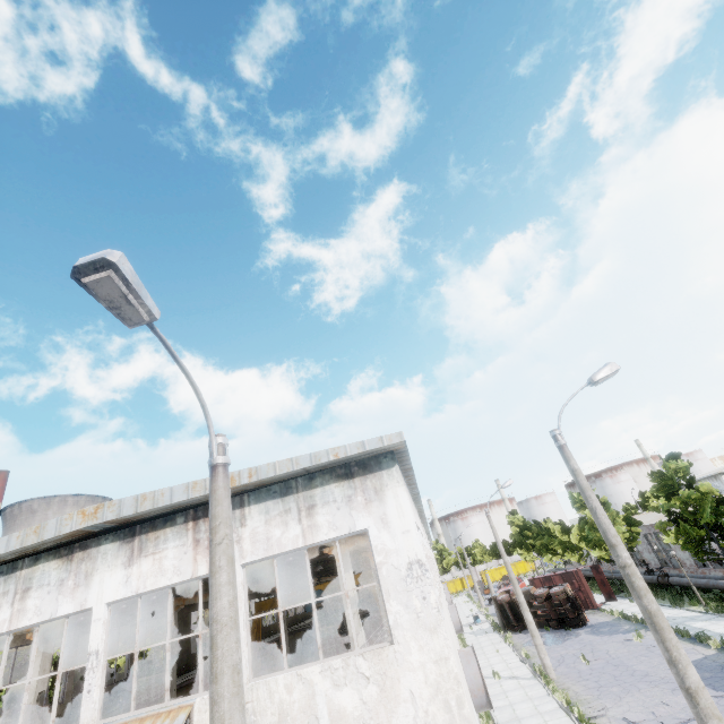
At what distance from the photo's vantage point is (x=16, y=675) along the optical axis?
875 inches

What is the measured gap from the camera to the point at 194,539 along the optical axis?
10734 mm

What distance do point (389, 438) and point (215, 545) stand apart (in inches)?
262

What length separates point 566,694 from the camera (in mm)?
16750

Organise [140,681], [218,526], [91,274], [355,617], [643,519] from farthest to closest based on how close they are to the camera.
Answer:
[643,519] → [140,681] → [355,617] → [218,526] → [91,274]

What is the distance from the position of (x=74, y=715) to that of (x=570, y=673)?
994 inches

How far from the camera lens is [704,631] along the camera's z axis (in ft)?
67.1

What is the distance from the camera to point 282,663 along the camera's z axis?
37781 mm

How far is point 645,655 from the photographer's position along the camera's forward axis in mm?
19469

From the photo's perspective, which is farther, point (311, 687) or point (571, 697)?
point (571, 697)

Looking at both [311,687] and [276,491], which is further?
[276,491]

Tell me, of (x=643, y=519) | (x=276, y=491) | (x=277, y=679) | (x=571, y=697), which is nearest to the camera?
(x=277, y=679)

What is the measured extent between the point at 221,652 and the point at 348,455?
6.75m

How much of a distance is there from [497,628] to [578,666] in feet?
53.8

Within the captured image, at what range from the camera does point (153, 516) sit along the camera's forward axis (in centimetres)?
1148

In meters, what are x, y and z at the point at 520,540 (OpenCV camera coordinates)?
(26.52, 29.73, 60.41)

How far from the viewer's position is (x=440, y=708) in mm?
8008

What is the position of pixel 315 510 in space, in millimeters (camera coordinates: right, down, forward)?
(-1362, 4315, 10500)

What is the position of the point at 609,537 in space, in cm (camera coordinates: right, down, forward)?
(568, 404, 832)

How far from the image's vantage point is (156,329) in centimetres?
441

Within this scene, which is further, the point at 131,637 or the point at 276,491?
the point at 131,637

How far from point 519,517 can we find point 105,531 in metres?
74.1

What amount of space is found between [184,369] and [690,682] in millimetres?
10792
